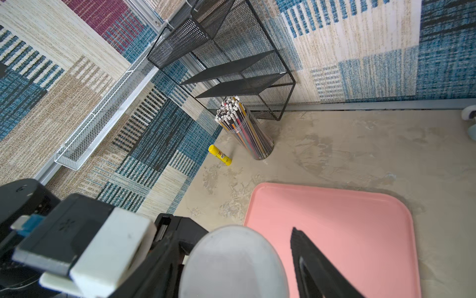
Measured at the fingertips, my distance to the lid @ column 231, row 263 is 1 cm.
